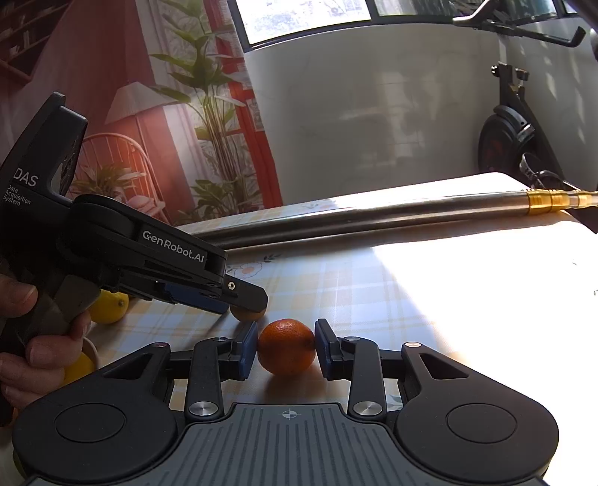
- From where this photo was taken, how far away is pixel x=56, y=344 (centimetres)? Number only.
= 10.7
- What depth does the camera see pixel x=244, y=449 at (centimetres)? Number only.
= 4.4
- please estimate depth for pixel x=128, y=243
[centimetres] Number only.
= 10.6
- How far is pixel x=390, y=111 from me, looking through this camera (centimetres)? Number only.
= 111.0
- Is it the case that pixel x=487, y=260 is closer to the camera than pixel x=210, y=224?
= Yes.
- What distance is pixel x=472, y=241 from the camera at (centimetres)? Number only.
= 22.7
